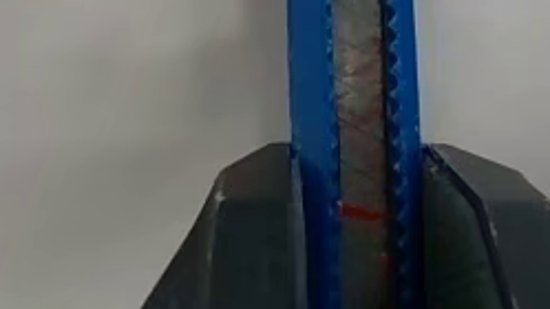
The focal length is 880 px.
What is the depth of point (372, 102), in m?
0.10
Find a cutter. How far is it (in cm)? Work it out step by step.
Position in the image: (352, 27)
Edge pixels: (290, 92), (418, 87)
Apparent size = sqrt((418 - 290)^2 + (92 - 87)^2) = 128 px
Physical size: about 1.4 cm
Depth = focal length * physical size / apparent size = 880 * 1.4 / 128 = 9.6 cm
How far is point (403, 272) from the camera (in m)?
0.09
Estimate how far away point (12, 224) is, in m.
0.10
